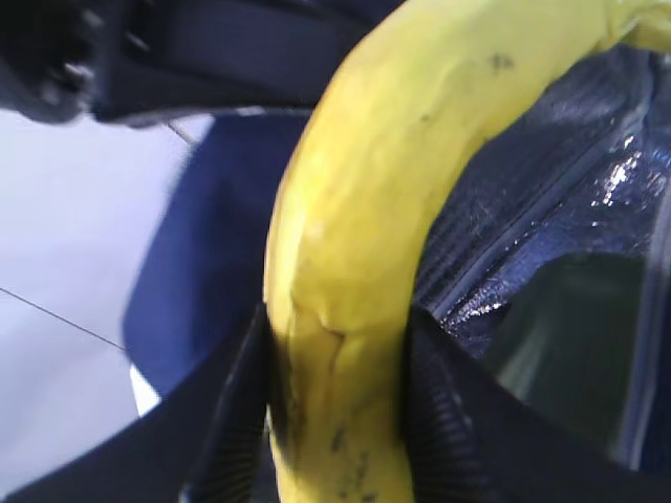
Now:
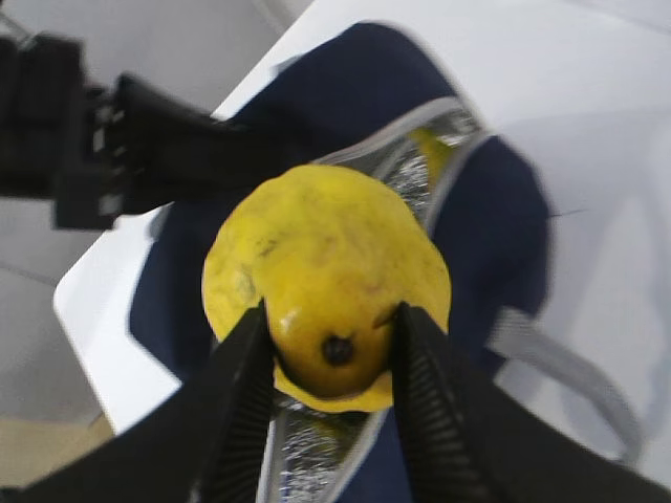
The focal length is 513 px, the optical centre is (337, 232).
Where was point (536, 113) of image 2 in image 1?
out of view
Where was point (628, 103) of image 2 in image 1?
out of view
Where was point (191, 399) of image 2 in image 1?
on the gripper
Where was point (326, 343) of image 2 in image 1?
moved
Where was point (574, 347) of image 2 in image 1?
out of view
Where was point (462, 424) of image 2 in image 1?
on the gripper
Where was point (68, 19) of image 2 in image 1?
hidden
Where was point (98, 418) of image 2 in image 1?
out of view
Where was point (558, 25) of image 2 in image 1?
out of view
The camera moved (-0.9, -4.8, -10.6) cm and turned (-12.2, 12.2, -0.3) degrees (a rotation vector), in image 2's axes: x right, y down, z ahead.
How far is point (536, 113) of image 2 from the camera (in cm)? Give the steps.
Match in image 1: out of view, so can't triangulate
Estimated depth ≈ 46.2 cm
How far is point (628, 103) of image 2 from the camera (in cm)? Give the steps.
Match in image 1: out of view, so can't triangulate
Estimated depth ≈ 42.9 cm
